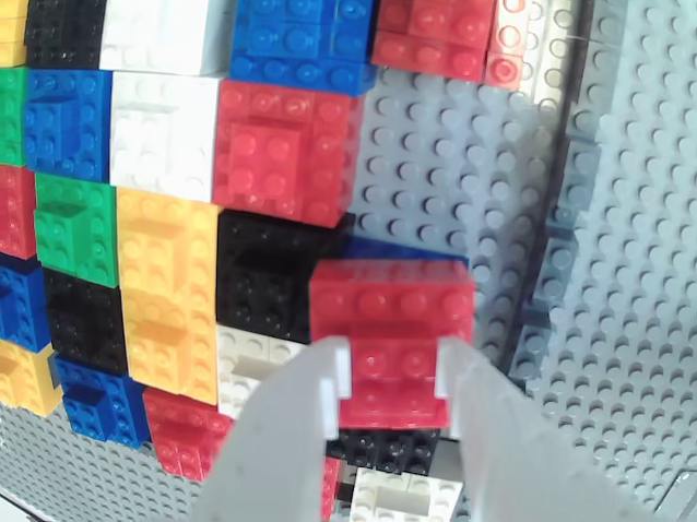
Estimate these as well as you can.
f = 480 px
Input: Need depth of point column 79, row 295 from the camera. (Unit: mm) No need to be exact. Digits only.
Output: 156
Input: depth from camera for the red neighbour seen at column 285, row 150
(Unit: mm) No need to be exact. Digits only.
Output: 113
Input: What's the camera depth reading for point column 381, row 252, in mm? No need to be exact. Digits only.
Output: 144
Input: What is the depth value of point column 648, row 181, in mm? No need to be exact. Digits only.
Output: 125
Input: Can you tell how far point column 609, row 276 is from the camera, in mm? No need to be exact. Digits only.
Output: 138
